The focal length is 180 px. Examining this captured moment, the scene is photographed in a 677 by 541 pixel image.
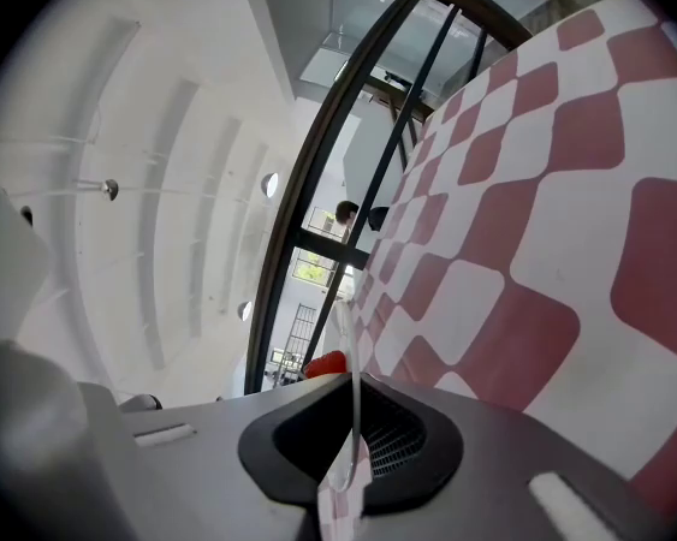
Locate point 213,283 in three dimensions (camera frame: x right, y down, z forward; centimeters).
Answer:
(-328.6, 29.6, 433.8)

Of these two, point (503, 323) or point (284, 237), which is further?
point (284, 237)

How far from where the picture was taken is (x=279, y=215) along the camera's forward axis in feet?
1.676

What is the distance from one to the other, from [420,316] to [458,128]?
1.022ft

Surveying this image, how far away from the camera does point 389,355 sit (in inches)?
9.04

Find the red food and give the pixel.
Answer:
[327,364]

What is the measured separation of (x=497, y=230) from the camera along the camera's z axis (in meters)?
0.123

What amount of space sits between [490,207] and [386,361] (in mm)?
225

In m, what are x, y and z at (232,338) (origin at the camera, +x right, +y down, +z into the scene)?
(-3.178, 1.969, 4.868)

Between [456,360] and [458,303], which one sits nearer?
[456,360]

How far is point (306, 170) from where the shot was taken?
479 millimetres

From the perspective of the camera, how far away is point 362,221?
0.544 m

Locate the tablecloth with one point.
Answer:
(595, 248)

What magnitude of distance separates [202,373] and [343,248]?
5.039 metres

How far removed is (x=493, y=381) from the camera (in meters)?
0.084

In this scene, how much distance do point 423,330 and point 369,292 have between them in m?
0.215

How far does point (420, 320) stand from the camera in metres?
0.193

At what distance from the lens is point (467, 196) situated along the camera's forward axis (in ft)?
0.572

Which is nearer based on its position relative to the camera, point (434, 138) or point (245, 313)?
point (434, 138)
